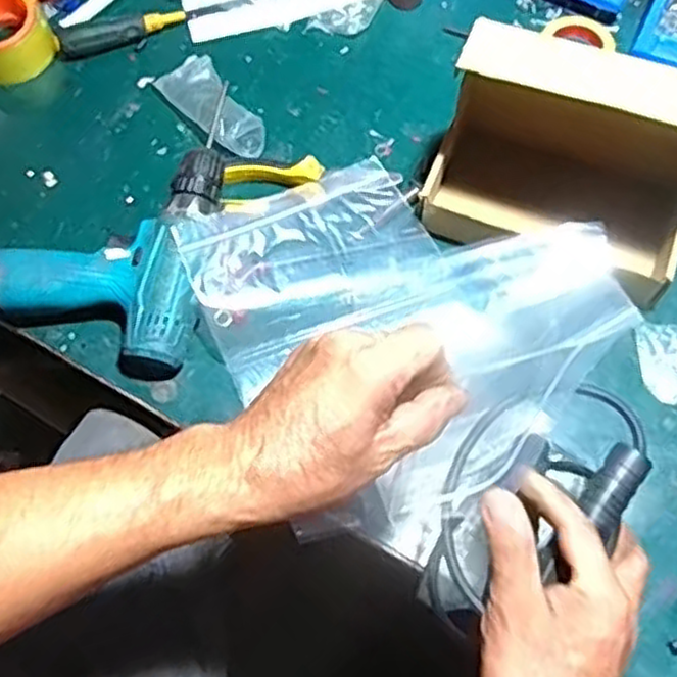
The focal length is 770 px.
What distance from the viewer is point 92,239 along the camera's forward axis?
26.28 inches

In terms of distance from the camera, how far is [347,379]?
39.2cm

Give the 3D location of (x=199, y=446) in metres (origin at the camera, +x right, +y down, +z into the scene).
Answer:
(-0.071, 0.053, 0.397)

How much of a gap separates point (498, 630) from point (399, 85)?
0.500 meters

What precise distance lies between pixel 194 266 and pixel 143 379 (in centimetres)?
9.9

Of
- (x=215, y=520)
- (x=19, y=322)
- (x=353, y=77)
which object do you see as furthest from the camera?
(x=353, y=77)

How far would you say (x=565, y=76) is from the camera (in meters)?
0.530

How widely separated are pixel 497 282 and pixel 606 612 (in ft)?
0.859

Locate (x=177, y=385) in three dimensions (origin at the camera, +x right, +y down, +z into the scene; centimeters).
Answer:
(-12.8, 3.5, 61.2)

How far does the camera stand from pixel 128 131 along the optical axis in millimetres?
708

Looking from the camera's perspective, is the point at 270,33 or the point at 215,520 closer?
the point at 215,520

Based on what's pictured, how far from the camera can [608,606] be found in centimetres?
41.8

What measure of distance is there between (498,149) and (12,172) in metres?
0.449

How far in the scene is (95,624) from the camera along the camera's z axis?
0.565 m

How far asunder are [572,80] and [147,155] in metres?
0.382

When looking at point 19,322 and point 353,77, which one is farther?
point 353,77

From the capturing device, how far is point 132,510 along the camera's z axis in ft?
1.228

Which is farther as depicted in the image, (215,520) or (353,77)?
(353,77)

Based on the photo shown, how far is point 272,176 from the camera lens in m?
0.664

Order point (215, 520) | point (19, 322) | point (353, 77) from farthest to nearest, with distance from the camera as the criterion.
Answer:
point (353, 77) → point (19, 322) → point (215, 520)

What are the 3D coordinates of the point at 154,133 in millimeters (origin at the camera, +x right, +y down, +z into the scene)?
(-176, -197, 705)

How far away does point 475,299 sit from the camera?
610mm

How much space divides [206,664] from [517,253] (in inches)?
15.18
